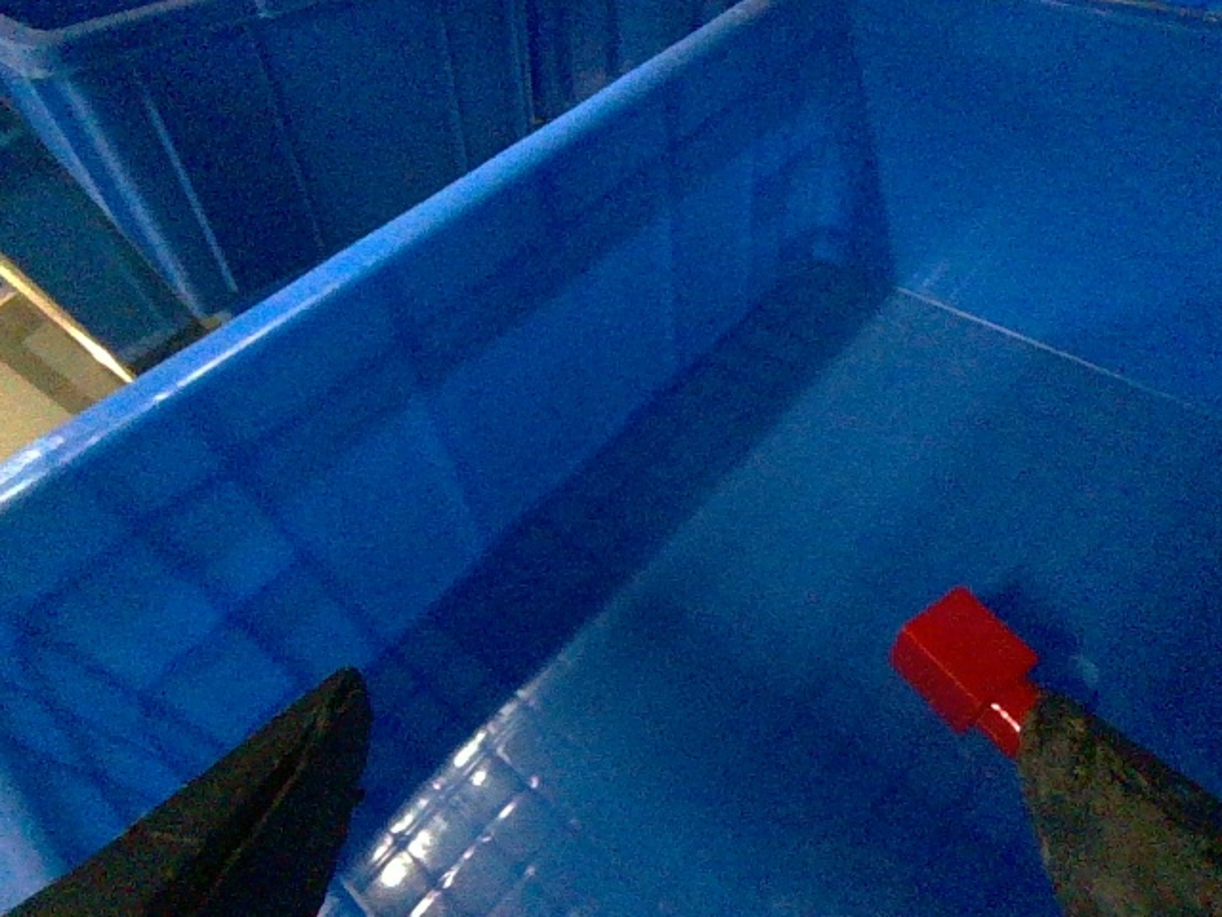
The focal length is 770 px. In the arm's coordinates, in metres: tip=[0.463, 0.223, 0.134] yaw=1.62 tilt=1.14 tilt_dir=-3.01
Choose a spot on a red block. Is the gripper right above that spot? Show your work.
Red block: at (965, 656)
Spot straight below the gripper: (758, 881)
Gap right in the image ≈ 0.080 m
Gap up in the image ≈ 0.069 m
Image right, in the arm's axes = (cos(yaw), sin(yaw)) = (cos(1.62), sin(1.62)) = (-0.049, 0.999)
Image up, in the arm's axes = (-sin(yaw), cos(yaw)) = (-0.999, -0.049)
Move = gap right × image right + gap up × image up = 0.080 × (-0.049, 0.999) + 0.069 × (-0.999, -0.049) = (-0.073, 0.077) m
New position = tip + move = (0.463, 0.223) + (-0.073, 0.077) = (0.390, 0.300) m
Length of the move = √((-0.073)² + 0.077²) = 0.106 m
Lined up (within 0.02 m)? 0.106 ≥ 0.02, so no
